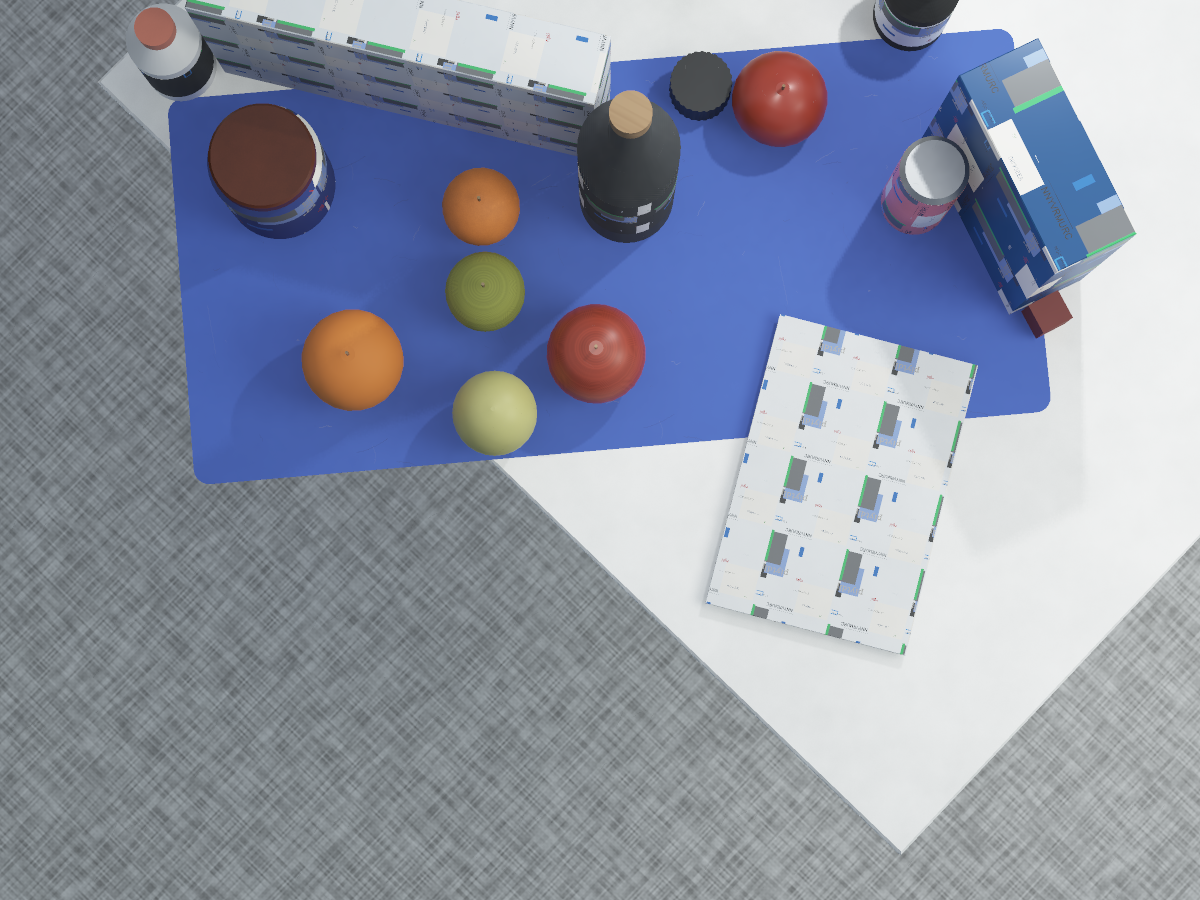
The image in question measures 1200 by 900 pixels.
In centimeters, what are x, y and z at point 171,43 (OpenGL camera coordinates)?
(-32.8, 31.1, -189.4)

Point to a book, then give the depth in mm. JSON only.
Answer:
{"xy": [842, 484], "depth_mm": 1964}

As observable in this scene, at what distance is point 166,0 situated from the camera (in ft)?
8.774

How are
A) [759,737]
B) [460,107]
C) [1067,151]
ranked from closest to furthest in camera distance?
[1067,151] → [460,107] → [759,737]

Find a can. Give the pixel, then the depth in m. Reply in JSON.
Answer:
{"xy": [924, 185], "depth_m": 1.860}

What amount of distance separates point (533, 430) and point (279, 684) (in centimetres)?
76.5

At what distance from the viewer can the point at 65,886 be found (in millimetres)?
2589

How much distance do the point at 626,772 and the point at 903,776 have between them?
0.684 meters

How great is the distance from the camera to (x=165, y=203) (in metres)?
2.654

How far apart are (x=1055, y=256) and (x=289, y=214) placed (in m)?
0.581

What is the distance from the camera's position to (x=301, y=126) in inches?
74.00

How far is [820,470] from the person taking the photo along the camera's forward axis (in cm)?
196.5

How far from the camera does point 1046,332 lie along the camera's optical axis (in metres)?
1.970

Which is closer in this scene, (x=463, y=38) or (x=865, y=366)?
(x=463, y=38)

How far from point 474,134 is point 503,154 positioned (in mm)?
29

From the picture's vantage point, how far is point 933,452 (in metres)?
1.966

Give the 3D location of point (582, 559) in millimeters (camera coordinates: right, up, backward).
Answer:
(-19, -116, -2619)

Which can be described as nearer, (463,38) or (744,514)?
(463,38)

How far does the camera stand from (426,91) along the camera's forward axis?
189.3 cm
